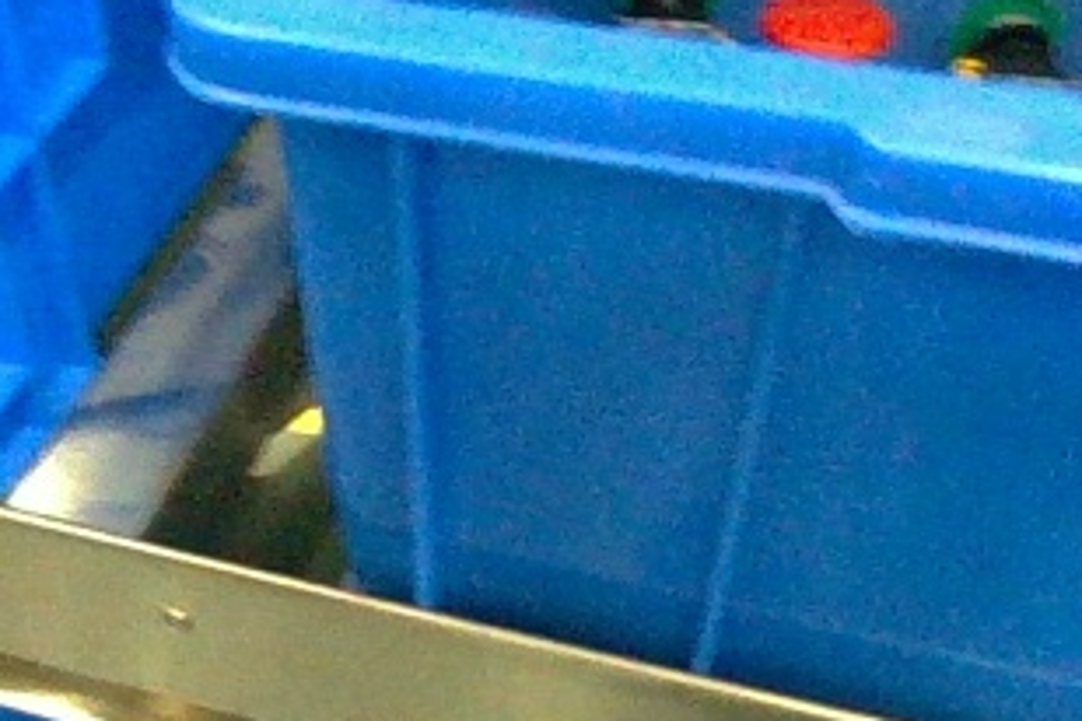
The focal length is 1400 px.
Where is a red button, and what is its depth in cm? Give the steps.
Position in the image: (821, 22)
Edge pixels: (761, 22), (894, 22)
Size in pixels = 894 - 761 = 133 px
True size ~ 5.0 cm
Depth = focal length * true size / size in pixels = 1400 * 5.0 / 133 = 52.6 cm
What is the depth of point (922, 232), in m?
0.197
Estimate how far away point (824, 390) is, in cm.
24.6
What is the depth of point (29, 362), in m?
0.373
